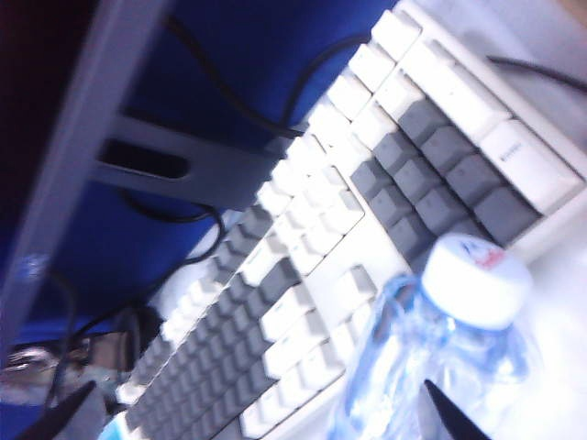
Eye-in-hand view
Relative to the end effector, the bottle falls on the right.
The forward offset of the bottle from the gripper's fingertips along the gripper's axis is 48 mm.
To touch the keyboard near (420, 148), the robot must shift its gripper 65 mm right, 5 mm up and 128 mm forward.
